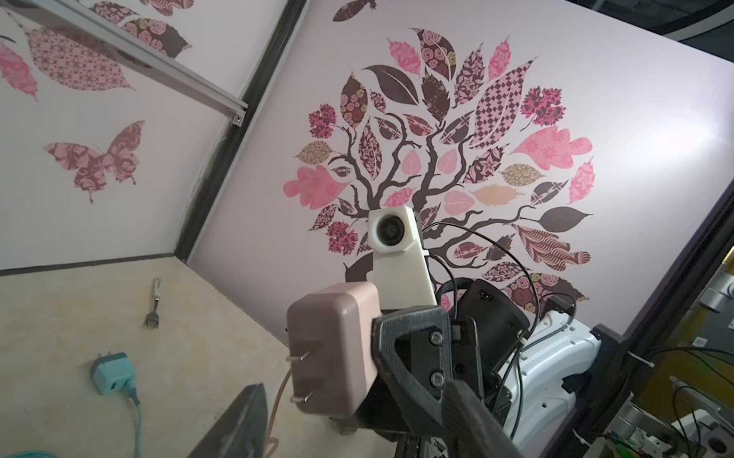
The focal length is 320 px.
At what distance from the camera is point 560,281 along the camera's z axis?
0.69 meters

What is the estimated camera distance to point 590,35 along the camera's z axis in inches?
26.35

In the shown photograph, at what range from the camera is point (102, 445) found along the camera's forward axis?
0.38 metres

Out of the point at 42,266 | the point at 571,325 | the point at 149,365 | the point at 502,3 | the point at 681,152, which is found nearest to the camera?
the point at 571,325

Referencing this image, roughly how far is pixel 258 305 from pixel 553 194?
76.4cm

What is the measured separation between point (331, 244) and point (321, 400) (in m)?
0.70

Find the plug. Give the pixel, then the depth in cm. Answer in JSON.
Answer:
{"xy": [330, 349], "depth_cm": 11.5}

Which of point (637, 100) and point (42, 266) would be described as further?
point (637, 100)

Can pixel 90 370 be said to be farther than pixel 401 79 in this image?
No

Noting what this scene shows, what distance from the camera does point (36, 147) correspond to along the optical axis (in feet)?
1.66

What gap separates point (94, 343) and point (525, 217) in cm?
83.2

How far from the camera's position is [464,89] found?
0.73 metres

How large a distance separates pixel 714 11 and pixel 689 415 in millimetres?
2118

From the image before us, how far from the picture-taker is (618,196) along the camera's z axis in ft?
2.18

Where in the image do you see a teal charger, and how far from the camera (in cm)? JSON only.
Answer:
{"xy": [113, 374], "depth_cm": 43.1}

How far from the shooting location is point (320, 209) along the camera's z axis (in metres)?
0.82

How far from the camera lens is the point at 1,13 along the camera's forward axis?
15.51 inches

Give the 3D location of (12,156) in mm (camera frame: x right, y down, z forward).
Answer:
(-578, -110, 480)

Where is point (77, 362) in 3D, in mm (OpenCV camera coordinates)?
(-425, 182, 444)
